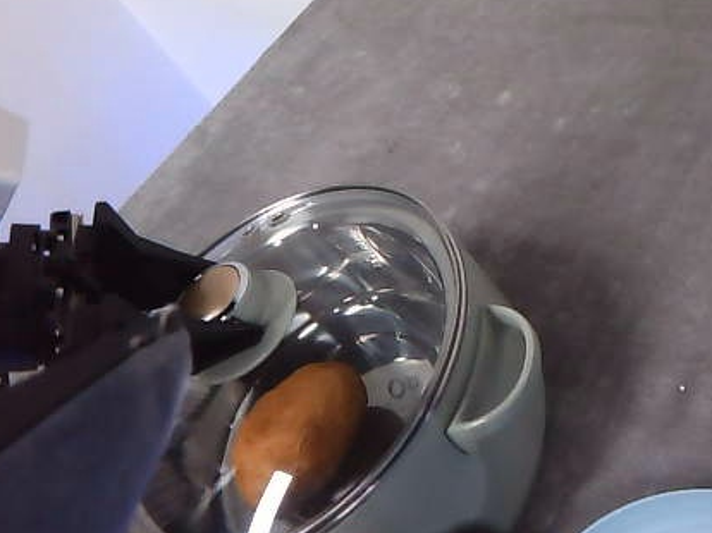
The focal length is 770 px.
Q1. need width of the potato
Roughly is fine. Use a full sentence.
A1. Edge to edge, the potato spans 6 cm.

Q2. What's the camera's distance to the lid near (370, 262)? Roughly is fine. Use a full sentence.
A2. Looking through the camera, the lid near (370, 262) is about 50 cm away.

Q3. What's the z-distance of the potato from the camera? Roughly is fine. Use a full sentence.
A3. Along the camera's viewing axis, the potato is 43 cm out.

